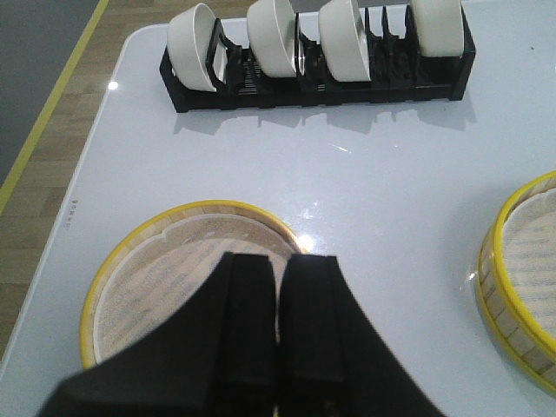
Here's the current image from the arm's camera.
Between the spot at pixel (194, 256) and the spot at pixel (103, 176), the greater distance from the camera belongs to the spot at pixel (103, 176).
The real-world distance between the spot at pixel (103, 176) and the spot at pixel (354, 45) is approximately 36.8 centimetres.
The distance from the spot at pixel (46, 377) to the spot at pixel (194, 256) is 18.5 centimetres.
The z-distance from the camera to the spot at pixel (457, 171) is 51.5 centimetres.
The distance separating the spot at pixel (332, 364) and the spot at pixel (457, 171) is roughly 48.8 centimetres.
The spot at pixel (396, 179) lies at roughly 51.8 centimetres from the camera.
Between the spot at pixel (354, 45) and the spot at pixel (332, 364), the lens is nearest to the spot at pixel (332, 364).
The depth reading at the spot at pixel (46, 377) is 42.9 centimetres.
